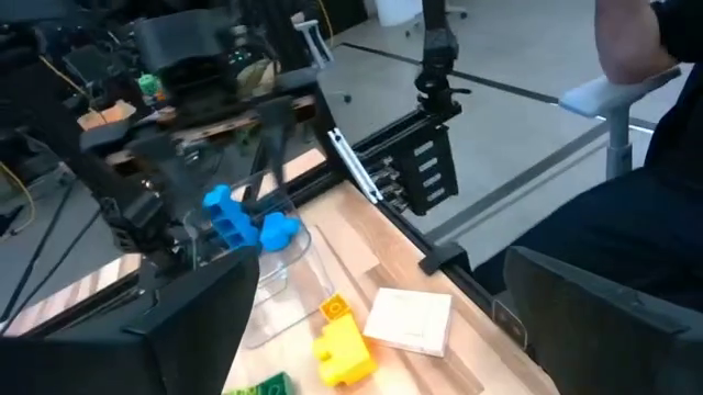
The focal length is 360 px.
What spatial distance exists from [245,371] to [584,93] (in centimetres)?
75.3

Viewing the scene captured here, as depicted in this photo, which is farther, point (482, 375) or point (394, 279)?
point (394, 279)

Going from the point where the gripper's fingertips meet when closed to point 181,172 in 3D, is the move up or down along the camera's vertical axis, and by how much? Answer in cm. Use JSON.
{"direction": "up", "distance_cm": 4.1}

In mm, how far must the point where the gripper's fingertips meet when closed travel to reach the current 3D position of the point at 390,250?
418

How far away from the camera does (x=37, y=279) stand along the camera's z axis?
2656mm

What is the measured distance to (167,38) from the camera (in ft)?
0.776

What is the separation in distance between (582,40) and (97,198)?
10.486ft

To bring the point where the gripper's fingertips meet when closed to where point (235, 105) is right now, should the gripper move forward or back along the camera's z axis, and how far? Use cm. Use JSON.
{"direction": "forward", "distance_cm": 18.0}

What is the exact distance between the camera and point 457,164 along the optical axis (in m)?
2.020

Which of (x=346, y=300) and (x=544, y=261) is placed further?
(x=346, y=300)

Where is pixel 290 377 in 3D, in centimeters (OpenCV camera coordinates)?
(-7.5, 21.1, 42.1)

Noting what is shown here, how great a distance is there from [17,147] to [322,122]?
4.929 meters

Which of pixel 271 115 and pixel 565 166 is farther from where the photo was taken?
pixel 565 166

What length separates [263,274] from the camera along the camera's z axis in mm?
574

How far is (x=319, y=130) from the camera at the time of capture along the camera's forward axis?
637 mm

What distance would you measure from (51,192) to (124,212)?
4810 mm

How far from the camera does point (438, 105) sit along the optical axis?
728 millimetres

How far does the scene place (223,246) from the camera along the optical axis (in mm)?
654

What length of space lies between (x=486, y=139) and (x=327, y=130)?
170.1 cm

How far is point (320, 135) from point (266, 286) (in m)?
0.279

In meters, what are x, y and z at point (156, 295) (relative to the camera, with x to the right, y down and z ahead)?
(-0.040, 0.019, 0.072)

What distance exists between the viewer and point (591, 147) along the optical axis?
5.779 feet

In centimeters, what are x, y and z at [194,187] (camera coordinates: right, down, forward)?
(-12.5, -1.1, 27.9)

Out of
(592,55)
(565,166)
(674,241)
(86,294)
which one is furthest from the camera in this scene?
(592,55)

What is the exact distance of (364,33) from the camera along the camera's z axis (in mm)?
4834

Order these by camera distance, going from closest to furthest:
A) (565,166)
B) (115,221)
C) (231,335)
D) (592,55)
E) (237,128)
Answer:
1. (231,335)
2. (237,128)
3. (115,221)
4. (565,166)
5. (592,55)

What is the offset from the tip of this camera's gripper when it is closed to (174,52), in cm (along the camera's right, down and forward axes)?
(-13.2, -12.0, 13.0)
